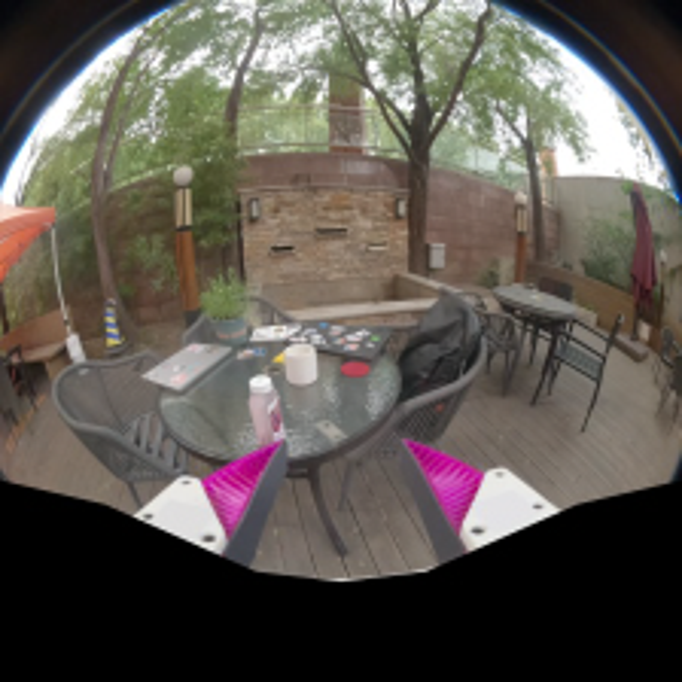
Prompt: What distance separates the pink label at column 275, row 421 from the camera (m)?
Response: It's roughly 0.43m from the lens.

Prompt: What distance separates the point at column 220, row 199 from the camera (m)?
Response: It's roughly 2.61m from the lens.

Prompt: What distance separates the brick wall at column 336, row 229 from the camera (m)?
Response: It's roughly 3.77m from the lens.

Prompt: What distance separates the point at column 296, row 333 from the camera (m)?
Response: It's roughly 1.03m from the lens.

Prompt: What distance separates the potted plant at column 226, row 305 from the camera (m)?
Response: It's roughly 0.93m from the lens.

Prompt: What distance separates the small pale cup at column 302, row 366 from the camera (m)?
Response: It's roughly 0.73m from the lens.

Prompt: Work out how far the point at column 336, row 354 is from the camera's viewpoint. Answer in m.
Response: It's about 0.91m away.

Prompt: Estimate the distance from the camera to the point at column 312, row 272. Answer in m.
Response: Roughly 3.94m from the viewpoint.

